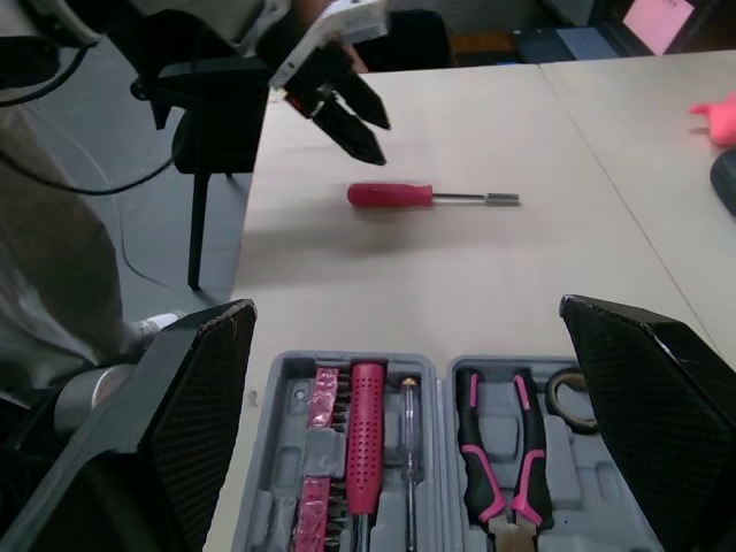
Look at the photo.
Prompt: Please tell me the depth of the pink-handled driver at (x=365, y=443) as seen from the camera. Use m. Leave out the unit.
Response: 0.291

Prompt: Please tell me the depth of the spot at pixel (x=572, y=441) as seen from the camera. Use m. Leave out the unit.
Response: 0.296

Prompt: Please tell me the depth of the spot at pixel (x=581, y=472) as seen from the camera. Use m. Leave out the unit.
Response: 0.282

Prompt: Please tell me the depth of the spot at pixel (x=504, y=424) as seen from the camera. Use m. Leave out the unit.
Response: 0.304

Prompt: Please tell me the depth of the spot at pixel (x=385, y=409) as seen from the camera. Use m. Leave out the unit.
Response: 0.315

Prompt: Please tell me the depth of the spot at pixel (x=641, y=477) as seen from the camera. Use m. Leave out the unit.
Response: 0.074

